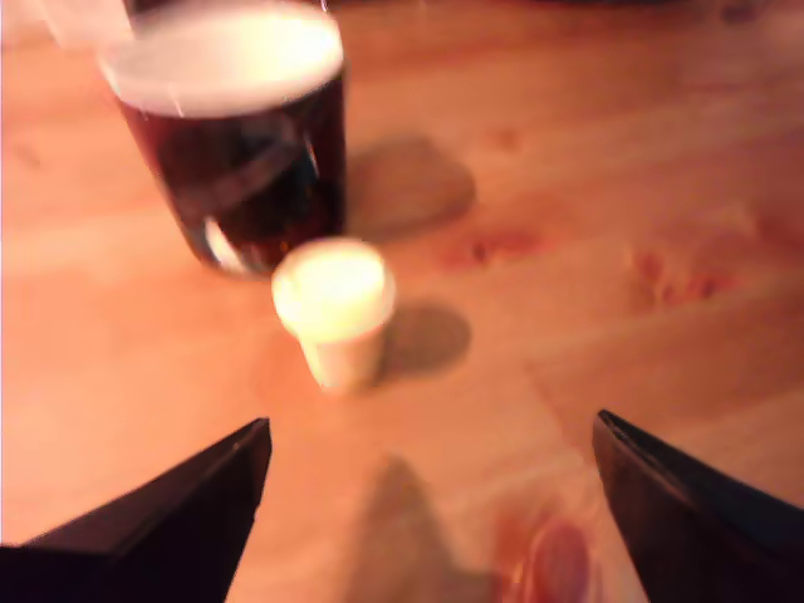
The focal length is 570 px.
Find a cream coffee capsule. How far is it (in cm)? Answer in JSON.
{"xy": [333, 308], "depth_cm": 16.0}
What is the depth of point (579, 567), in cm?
15.2
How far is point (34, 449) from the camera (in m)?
0.18
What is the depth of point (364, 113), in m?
0.33
